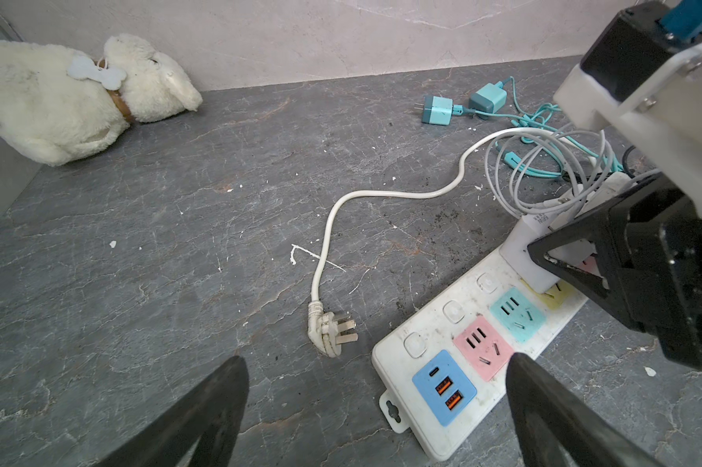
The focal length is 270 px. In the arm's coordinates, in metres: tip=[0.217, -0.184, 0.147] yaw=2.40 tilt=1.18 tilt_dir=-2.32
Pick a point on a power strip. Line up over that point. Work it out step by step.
Power strip: at (439, 361)
Where the gripper would land: (372, 425)
Error right in the picture ≈ 0.049 m
Error up in the picture ≈ 0.033 m
Picture right, in the arm's axes = (cos(yaw), sin(yaw)) = (cos(2.40), sin(2.40)) = (-0.737, 0.675)
Picture up, in the arm's axes = (-sin(yaw), cos(yaw)) = (-0.675, -0.737)
Move = error right * picture right + error up * picture up = 0.049 * (-0.737, 0.675) + 0.033 * (-0.675, -0.737) = (-0.058, 0.009) m
Goal = tip + move = (0.217, -0.184) + (-0.058, 0.009) = (0.159, -0.175) m
Distance to move = sqrt((-0.058)^2 + 0.009^2) = 0.059 m
Lined up before the move (within 0.02 m)? 0.059 >= 0.02, so no
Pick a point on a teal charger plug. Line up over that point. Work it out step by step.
Teal charger plug: at (489, 99)
Where the gripper would land: (372, 425)
Error right in the picture ≈ 0.186 m
Error up in the picture ≈ 0.392 m
Picture right, in the arm's axes = (cos(yaw), sin(yaw)) = (cos(2.40), sin(2.40)) = (-0.737, 0.675)
Picture up, in the arm's axes = (-sin(yaw), cos(yaw)) = (-0.675, -0.737)
Move = error right * picture right + error up * picture up = 0.186 * (-0.737, 0.675) + 0.392 * (-0.675, -0.737) = (-0.402, -0.163) m
Goal = tip + move = (0.217, -0.184) + (-0.402, -0.163) = (-0.185, -0.347) m
Distance to move = sqrt((-0.402)^2 + (-0.163)^2) = 0.434 m
Lined up before the move (within 0.02 m)? 0.434 >= 0.02, so no
